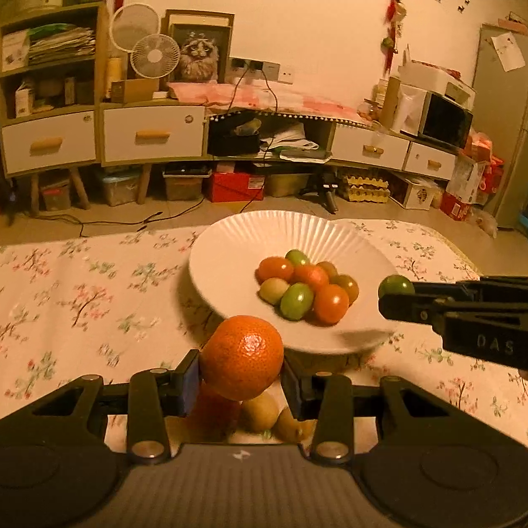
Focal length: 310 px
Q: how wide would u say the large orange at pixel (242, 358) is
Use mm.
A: 35 millimeters
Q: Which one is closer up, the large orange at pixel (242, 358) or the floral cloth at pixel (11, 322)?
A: the large orange
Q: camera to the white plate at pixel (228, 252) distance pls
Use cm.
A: 31.6 centimeters
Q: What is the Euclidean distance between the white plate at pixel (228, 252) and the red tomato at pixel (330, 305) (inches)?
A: 4.7 inches
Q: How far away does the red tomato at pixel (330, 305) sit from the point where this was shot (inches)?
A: 10.0 inches
